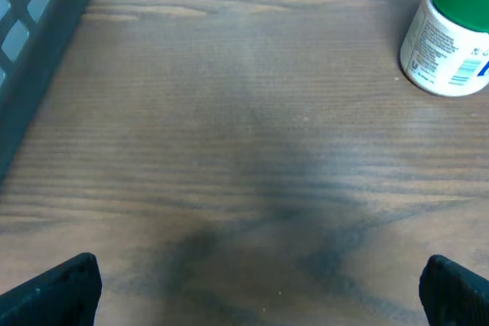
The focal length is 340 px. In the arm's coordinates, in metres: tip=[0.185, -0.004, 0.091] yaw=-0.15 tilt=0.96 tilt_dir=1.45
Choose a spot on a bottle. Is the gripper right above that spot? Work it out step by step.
Bottle: pixel (487, 2)
Where the gripper would land: (261, 306)
Offset right in the image ≈ 0.121 m
Offset up in the image ≈ 0.141 m
Image right, in the arm's axes = (cos(yaw), sin(yaw)) = (cos(-0.15), sin(-0.15)) = (0.989, -0.149)
Image up, in the arm's axes = (-sin(yaw), cos(yaw)) = (0.149, 0.989)
Move = offset right * image right + offset up * image up = 0.121 * (0.989, -0.149) + 0.141 * (0.149, 0.989) = (0.141, 0.121) m
Goal = tip + move = (0.185, -0.004) + (0.141, 0.121) = (0.326, 0.117) m
Length of the move = sqrt(0.141^2 + 0.121^2) = 0.186 m
Lined up (within 0.02 m)? 0.186 >= 0.02, so no
